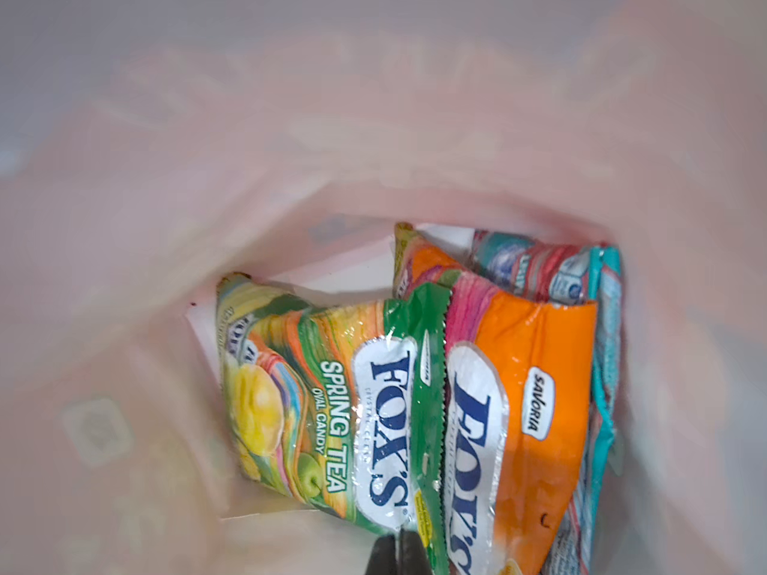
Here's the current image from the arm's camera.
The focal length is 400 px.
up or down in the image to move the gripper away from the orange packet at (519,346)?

Down.

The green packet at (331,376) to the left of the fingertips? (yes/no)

Yes.

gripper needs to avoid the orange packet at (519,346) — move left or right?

Left.

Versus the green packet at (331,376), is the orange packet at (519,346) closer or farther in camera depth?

Closer.

